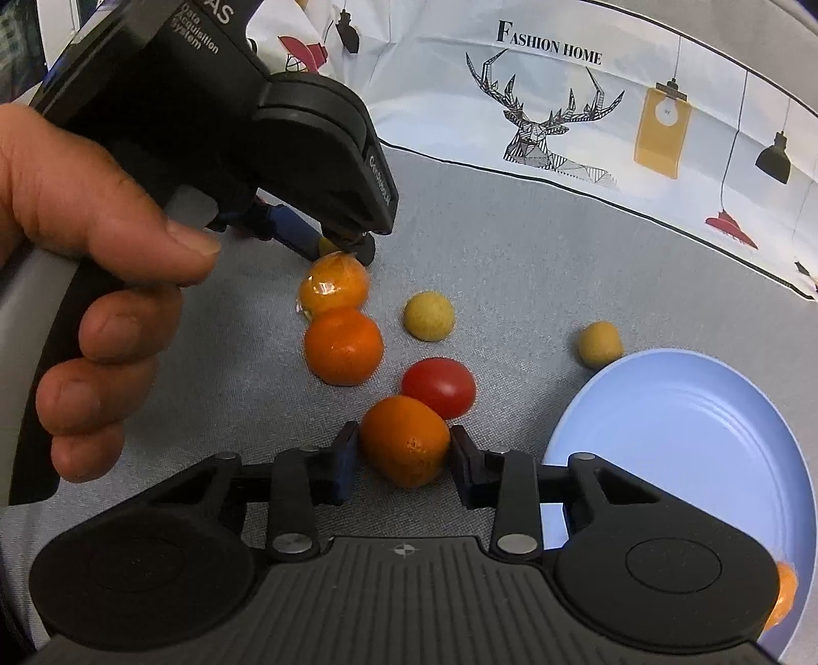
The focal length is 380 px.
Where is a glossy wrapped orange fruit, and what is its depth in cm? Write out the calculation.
Pixel: (334, 286)
Endpoints: (299, 291), (368, 274)
Size in the image = sqrt((368 - 299)^2 + (291 - 274)^2) = 71 px
True size ≈ 3.8 cm
Depth = focal length * true size / size in the image = 380 * 3.8 / 71 = 20.3 cm
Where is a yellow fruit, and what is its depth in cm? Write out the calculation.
Pixel: (428, 322)
Endpoints: (403, 316), (455, 316)
Size in the image = 455 - 403 = 52 px
True size ≈ 2.7 cm
Depth = focal length * true size / size in the image = 380 * 2.7 / 52 = 19.7 cm
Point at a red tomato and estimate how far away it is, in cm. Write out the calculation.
Pixel: (439, 386)
Endpoints: (410, 366), (473, 403)
Size in the image = sqrt((473 - 410)^2 + (403 - 366)^2) = 73 px
True size ≈ 3.3 cm
Depth = focal length * true size / size in the image = 380 * 3.3 / 73 = 17.2 cm
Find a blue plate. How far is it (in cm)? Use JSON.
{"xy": [716, 419], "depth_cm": 16.4}
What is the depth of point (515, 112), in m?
0.385
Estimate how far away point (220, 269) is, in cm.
23.4
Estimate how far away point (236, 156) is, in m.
0.097
